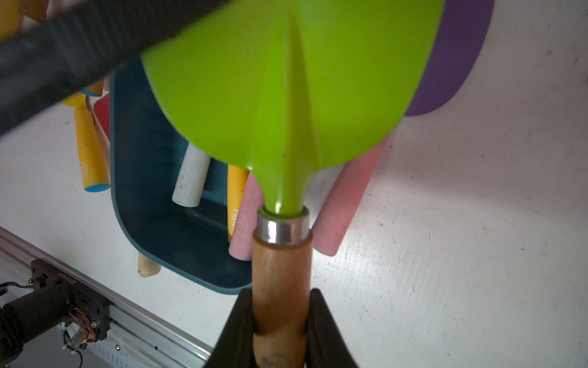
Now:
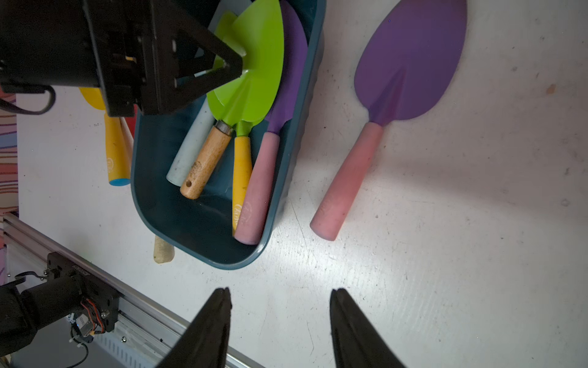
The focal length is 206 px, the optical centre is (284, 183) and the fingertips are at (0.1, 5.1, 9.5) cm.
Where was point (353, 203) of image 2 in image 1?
[355, 214]
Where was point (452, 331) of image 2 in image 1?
[462, 345]
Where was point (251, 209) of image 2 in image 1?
[246, 223]
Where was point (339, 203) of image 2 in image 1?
[339, 215]
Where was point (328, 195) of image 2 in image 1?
[327, 205]
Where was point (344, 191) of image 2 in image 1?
[345, 201]
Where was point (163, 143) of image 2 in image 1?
[140, 148]
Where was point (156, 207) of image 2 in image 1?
[140, 221]
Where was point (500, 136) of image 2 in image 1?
[526, 133]
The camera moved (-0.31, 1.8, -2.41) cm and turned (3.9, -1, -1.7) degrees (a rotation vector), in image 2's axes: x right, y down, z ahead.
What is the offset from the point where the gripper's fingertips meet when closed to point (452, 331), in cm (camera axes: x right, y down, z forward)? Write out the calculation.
Match in image 1: (462, 345)
Lens distortion: small
With the camera's turn undone = (462, 345) rotated by (-3.9, 1, 1.7) degrees = (474, 378)
Shift in y = 378 − 331 = 47 px
Pixels from centre = 378 − 183 = 195 px
Depth = (focal length × move down − pixels from centre × move ahead) ÷ shift = (206 × 1.8 − 195 × (-2.41)) ÷ 47 = (370.8 − (-469.95)) ÷ 47 = 840.75 ÷ 47 = 17.9 cm
Right of the camera ≈ 14.7 cm
Down from the camera ≈ 12.0 cm
Offset = (right, down, depth) − fingertips = (14.7, 12.0, 17.9) − (0.1, 5.1, 9.5) = (14.6, 6.9, 8.4) cm
Between the fingers? no
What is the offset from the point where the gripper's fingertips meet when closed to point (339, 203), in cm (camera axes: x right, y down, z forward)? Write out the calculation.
Match in image 1: (339, 215)
Lens distortion: small
With the camera's turn undone = (339, 215) rotated by (-3.9, 1, 1.7) degrees = (342, 231)
Shift in y = 231 − 203 = 28 px
Pixels from centre = 231 − 183 = 48 px
Depth = (focal length × move down − pixels from centre × move ahead) ÷ shift = (206 × 1.8 − 48 × (-2.41)) ÷ 28 = (370.8 − (-115.68)) ÷ 28 = 486.48 ÷ 28 = 17.4 cm
Right of the camera = (x − centre x) × depth ÷ focal length = (339 − 284) × 17.4 ÷ 206 = 4.6 cm
Down from the camera = (y − centre y) × depth ÷ focal length = (203 − 183) × 17.4 ÷ 206 = 1.7 cm
Offset = (right, down, depth) − fingertips = (4.6, 1.7, 17.4) − (0.1, 5.1, 9.5) = (4.5, -3.4, 7.9) cm
Between the fingers? no
